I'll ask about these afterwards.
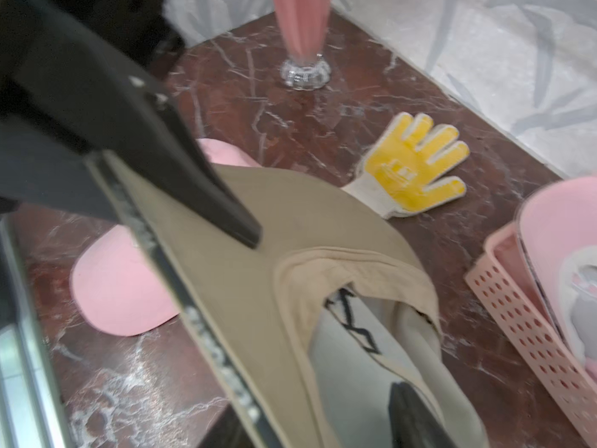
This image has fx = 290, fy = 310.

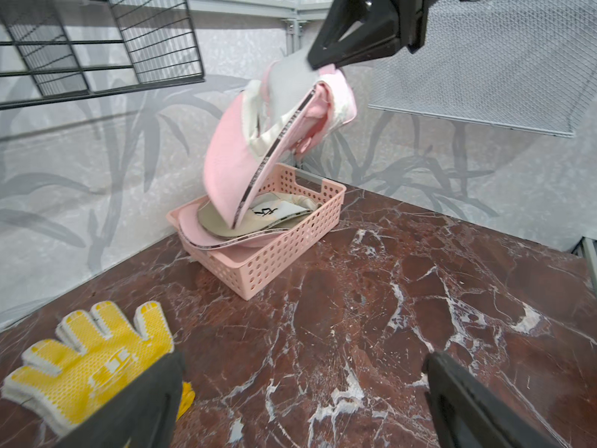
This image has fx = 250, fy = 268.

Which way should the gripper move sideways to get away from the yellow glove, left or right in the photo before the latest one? left
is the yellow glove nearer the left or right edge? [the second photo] left
